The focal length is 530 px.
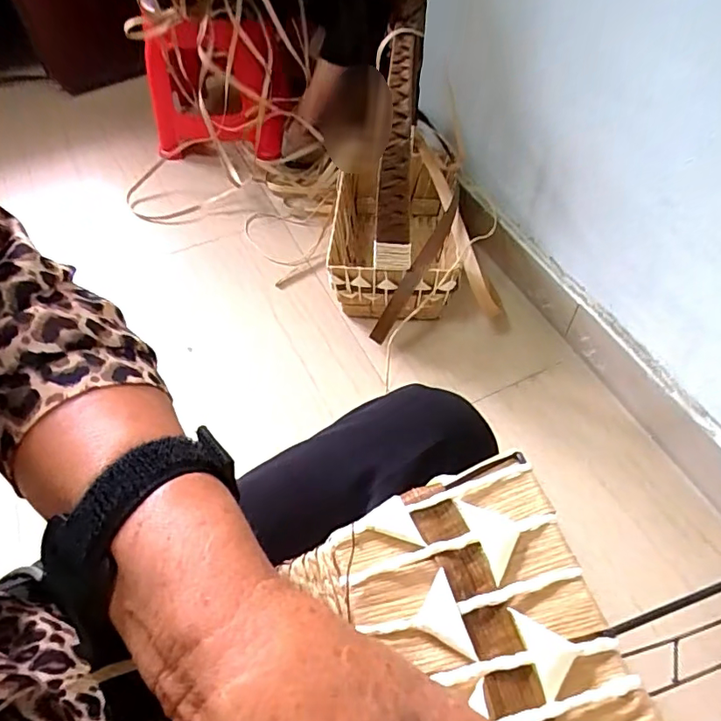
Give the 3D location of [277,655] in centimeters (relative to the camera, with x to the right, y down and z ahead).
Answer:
(-2.2, 7.8, 14.0)

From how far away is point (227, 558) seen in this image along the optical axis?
0.160m

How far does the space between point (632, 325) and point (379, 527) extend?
0.750m

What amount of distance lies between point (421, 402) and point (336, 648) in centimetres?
27.0

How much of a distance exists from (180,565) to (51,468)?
7.2 centimetres

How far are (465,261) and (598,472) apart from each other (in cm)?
40.4

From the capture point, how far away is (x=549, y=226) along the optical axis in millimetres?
1026

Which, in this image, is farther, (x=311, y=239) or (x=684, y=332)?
(x=311, y=239)

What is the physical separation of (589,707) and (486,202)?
0.979 m

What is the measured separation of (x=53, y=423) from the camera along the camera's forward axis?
7.95 inches

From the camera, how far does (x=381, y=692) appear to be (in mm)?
140

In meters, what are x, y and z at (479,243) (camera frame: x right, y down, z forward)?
(0.226, -0.223, 1.018)

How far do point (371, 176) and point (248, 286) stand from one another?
329 mm

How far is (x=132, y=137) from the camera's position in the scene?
1423 millimetres

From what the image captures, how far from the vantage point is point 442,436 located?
0.384m

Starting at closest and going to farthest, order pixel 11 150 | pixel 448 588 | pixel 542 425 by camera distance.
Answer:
1. pixel 448 588
2. pixel 542 425
3. pixel 11 150

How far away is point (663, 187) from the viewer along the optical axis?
71.7cm

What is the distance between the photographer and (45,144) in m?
1.551

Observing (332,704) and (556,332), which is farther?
(556,332)

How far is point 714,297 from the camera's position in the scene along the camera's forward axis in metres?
0.714

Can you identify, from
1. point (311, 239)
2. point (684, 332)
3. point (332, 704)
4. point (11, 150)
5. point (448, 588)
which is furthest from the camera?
point (11, 150)

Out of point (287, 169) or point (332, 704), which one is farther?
point (287, 169)

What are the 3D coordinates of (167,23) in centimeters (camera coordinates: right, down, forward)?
(-39.3, -68.8, 108.7)
